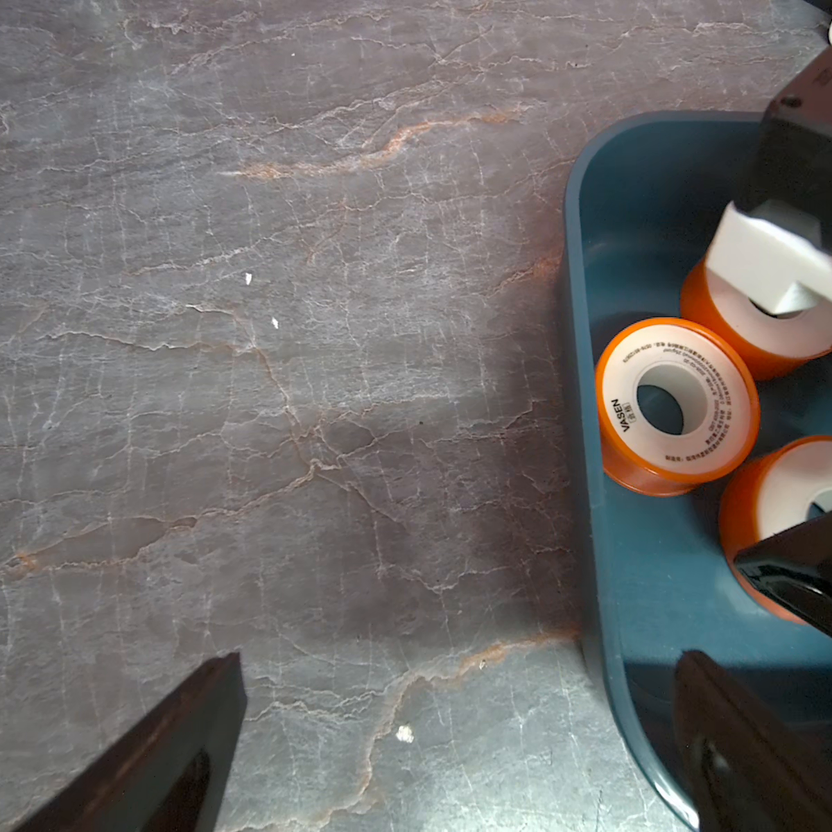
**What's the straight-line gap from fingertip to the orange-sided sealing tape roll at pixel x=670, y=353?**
Approx. 16.4 centimetres

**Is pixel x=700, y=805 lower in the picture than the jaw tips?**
Yes

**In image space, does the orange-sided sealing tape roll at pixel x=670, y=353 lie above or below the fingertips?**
Above

